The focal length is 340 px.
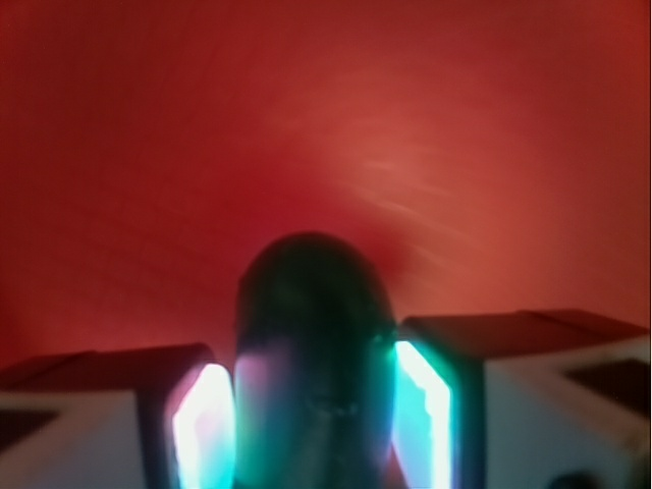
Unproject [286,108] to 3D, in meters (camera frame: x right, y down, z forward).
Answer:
(-0.006, -0.034, 0.080)

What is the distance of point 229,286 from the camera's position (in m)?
0.09

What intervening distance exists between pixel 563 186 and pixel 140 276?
0.12m

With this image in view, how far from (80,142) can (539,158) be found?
0.12 meters

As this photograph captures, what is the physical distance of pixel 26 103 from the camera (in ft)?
0.26

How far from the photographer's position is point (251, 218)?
8.7 cm

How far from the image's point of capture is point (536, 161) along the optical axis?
8.6cm

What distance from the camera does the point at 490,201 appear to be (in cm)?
8.7

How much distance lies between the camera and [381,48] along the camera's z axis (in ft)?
0.25

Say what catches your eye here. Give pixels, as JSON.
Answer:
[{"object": "plastic pickle", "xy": [314, 368]}]

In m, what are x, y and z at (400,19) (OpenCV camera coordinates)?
(0.022, -0.055, 0.077)

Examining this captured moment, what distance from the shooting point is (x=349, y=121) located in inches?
3.18

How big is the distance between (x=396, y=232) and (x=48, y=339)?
0.340ft

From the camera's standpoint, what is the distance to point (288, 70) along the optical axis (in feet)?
0.26

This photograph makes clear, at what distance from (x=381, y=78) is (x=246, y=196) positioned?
4.4 cm
